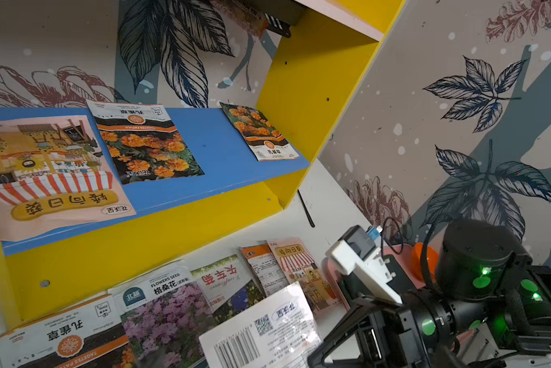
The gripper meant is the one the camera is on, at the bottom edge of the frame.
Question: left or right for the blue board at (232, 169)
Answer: left

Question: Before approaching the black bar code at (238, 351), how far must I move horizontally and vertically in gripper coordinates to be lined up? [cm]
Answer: 6.0 cm to the left; 15.3 cm down

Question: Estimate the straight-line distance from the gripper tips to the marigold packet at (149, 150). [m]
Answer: ~0.394 m

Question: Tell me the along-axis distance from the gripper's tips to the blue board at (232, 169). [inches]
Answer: ~14.9 in

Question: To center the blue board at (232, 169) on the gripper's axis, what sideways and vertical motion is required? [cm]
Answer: 11.3 cm to the left; 7.1 cm down

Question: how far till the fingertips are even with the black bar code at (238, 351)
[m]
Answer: ~0.116 m

